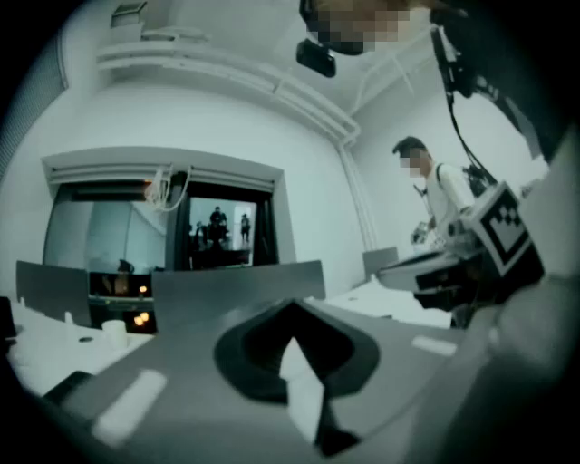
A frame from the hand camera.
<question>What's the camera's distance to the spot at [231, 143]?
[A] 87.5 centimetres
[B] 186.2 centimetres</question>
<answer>[A]</answer>
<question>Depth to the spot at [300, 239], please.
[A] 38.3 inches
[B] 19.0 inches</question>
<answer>[A]</answer>
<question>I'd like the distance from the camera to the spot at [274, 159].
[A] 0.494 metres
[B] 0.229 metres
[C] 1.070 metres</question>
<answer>[C]</answer>
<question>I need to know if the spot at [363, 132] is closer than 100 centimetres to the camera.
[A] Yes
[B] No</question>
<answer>[B]</answer>
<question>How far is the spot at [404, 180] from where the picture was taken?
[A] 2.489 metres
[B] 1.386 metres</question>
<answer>[B]</answer>
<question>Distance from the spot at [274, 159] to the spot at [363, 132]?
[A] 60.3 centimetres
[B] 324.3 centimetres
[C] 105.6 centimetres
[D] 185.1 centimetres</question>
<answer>[D]</answer>
